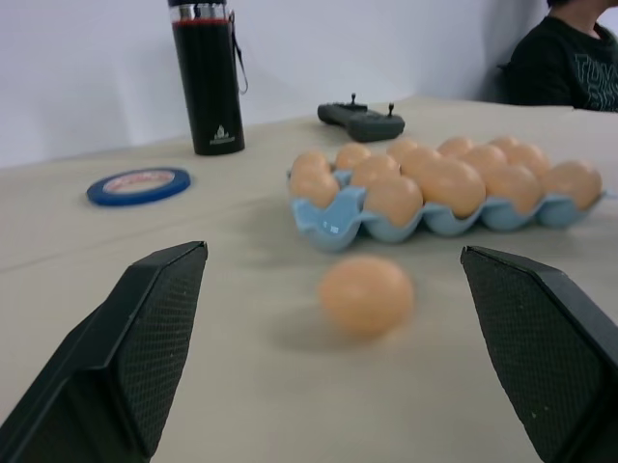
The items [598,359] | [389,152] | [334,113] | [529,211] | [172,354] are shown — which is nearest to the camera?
[598,359]

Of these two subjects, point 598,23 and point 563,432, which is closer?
point 563,432

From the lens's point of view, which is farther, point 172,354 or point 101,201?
point 101,201

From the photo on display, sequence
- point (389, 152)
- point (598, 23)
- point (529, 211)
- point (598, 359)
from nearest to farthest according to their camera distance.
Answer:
point (598, 359) < point (529, 211) < point (389, 152) < point (598, 23)

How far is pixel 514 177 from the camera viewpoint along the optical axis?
0.901ft

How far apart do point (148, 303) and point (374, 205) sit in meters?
0.224

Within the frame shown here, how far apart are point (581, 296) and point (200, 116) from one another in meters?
0.577

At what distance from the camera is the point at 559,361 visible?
0.065 m

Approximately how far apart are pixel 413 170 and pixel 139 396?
0.288 meters

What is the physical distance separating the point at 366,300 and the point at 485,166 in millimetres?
199

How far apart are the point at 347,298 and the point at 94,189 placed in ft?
1.255

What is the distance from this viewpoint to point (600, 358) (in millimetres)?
57

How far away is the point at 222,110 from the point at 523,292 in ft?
1.828

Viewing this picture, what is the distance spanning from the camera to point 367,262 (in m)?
0.197

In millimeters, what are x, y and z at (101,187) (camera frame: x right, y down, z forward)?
(-242, -55, 445)

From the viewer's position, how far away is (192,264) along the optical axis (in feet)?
0.306

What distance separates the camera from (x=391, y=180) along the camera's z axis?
279 millimetres

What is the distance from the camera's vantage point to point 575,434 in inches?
2.41

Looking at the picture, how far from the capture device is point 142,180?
486 mm

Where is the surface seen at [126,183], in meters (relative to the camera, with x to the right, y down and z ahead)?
(-0.227, -0.063, 0.476)

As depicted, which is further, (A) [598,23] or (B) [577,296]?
(A) [598,23]

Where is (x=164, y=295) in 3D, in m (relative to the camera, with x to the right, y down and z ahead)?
(-0.028, 0.012, 0.074)

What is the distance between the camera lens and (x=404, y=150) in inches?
13.93
